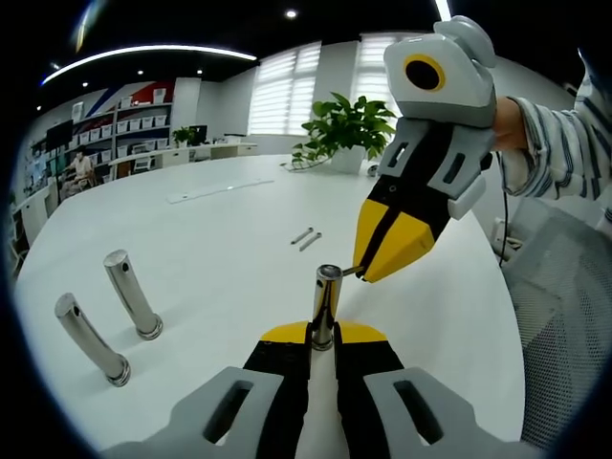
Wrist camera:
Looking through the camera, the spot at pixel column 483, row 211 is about 169.3 cm away.
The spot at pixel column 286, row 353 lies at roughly 7.5 cm from the camera.
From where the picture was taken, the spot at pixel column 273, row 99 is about 310.3 cm away.
